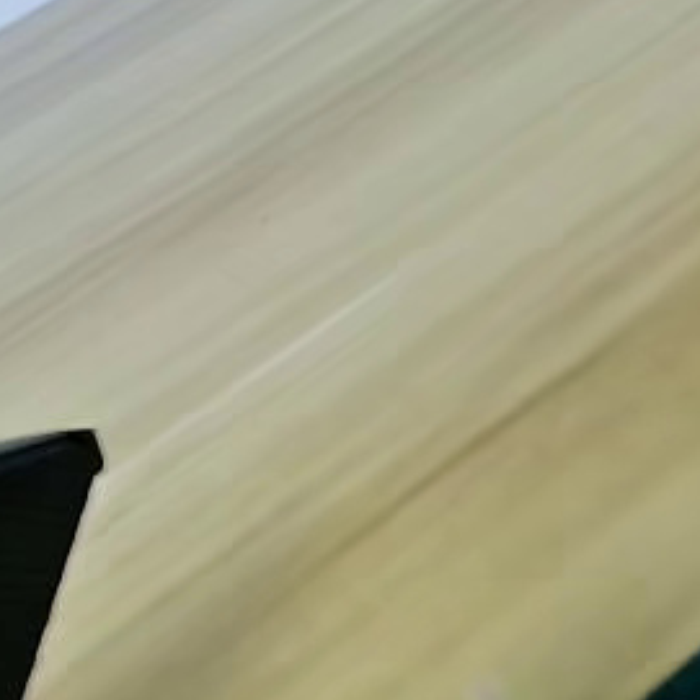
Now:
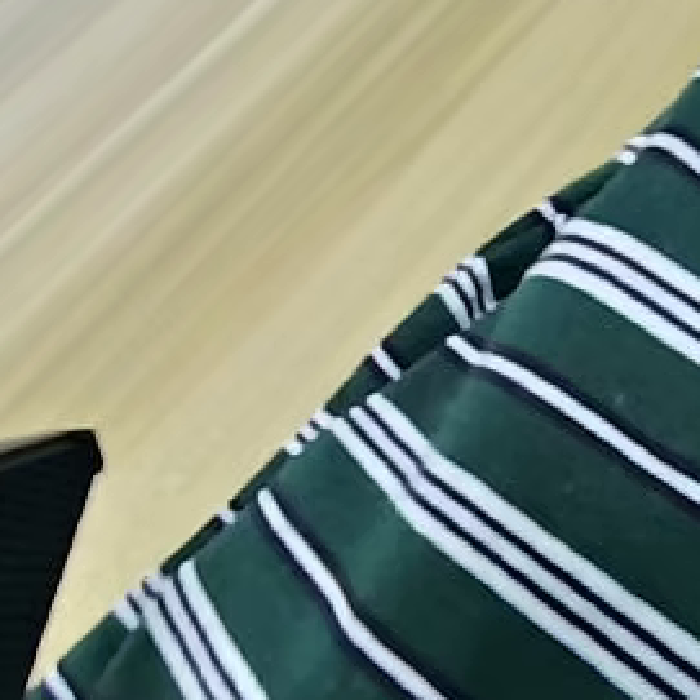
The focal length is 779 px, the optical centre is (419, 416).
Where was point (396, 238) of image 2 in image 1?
out of view
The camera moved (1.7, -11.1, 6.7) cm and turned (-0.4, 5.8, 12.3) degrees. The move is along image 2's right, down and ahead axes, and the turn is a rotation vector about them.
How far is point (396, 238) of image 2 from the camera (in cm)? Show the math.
Match in image 1: out of view, so can't triangulate
Depth ≈ 17.4 cm
